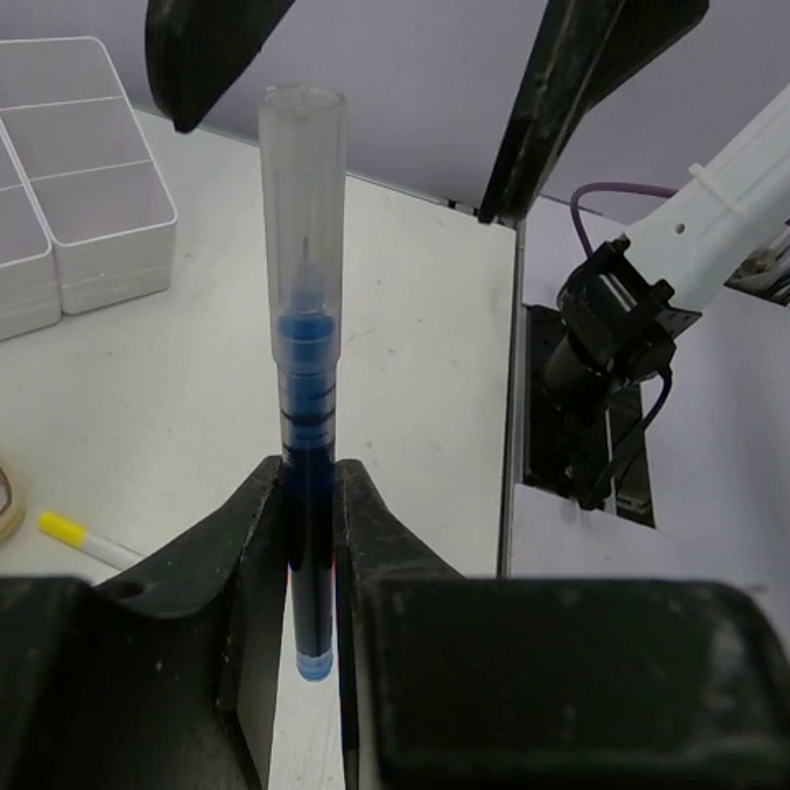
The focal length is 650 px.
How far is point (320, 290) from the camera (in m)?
0.094
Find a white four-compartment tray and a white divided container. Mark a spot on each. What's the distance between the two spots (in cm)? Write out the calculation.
White four-compartment tray: pixel (7, 165), depth ≈ 44.8 cm
White divided container: pixel (58, 97), depth ≈ 48.6 cm
Gap in the image plane ≈ 6.8 cm
Depth gap = 48.6 - 44.8 = 3.8 cm
Distance = √(gap in the image plane² + depth gap²) = √(6.8² + 3.8²) = 7.8 cm
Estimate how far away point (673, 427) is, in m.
0.577
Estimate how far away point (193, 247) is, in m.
0.572
